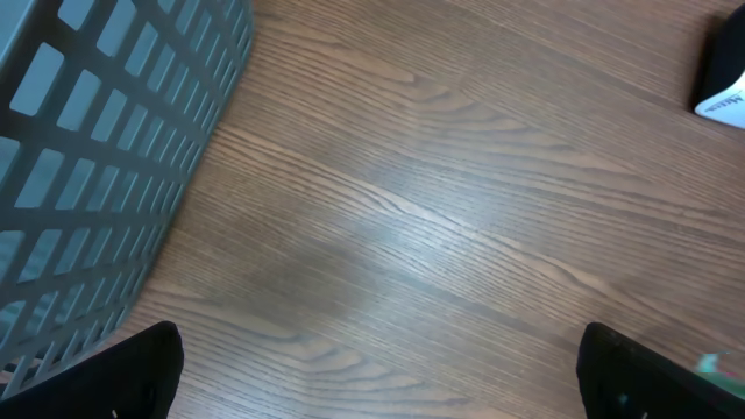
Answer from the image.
**Tell me the sideways offset of the grey basket @ (x=122, y=69) relative to the end effector. Report lengths in centimetres. Round it.**
12 cm left

**How far forward must the end effector still travel before its fingertips draw level with the grey basket @ (x=122, y=69) in centimetres? Round it.**
12 cm

